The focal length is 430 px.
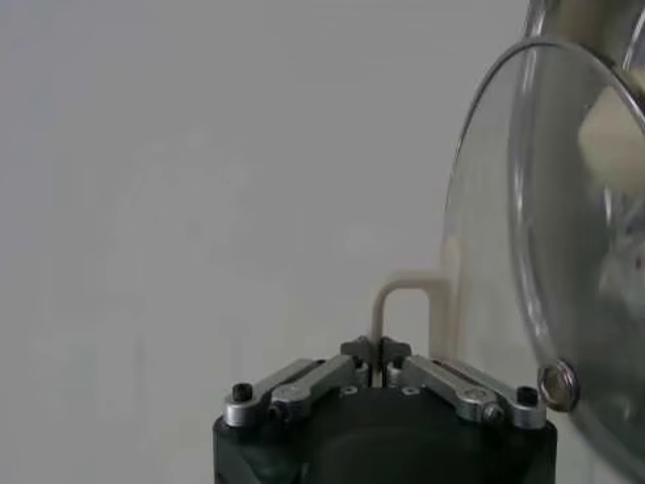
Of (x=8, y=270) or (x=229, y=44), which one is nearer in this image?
(x=229, y=44)

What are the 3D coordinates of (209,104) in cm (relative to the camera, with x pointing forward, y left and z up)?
(51.9, 13.3, 16.2)

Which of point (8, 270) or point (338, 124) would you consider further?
point (8, 270)

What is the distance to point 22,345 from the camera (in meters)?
0.587

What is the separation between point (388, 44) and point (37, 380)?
2.028 ft

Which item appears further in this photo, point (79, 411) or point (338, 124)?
point (79, 411)

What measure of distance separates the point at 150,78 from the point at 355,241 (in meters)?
0.313

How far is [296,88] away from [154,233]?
0.815ft

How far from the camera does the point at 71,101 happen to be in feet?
1.779

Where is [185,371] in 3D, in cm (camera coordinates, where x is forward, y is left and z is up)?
(56.7, 17.5, -16.7)

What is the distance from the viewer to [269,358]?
547 millimetres

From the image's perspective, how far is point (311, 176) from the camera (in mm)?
515

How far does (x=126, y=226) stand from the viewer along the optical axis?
553mm

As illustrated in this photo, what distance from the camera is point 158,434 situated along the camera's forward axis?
1.904ft

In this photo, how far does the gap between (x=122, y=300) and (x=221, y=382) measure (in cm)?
16.3

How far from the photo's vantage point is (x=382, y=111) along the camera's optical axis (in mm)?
502

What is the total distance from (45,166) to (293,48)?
1.122 feet

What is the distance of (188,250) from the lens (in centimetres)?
54.7

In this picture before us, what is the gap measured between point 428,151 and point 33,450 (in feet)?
2.137

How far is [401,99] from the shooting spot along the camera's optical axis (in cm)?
50.0

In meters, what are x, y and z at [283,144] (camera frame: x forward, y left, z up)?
(0.512, 0.046, 0.115)
